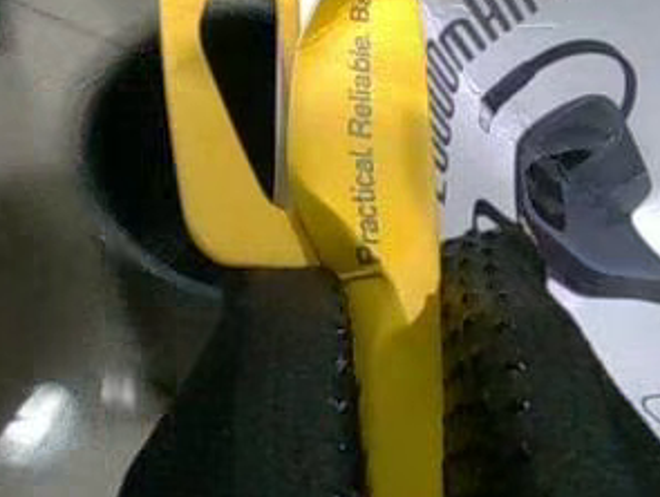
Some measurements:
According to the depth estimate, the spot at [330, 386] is 70 mm from the camera.
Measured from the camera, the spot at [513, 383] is 70 mm away.
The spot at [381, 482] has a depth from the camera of 79 mm.
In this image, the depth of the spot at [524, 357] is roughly 72 mm.
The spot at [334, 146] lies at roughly 94 mm from the camera.
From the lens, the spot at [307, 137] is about 94 mm away.
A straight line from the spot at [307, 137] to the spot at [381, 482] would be 36 mm long.
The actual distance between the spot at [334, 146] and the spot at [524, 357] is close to 33 mm.
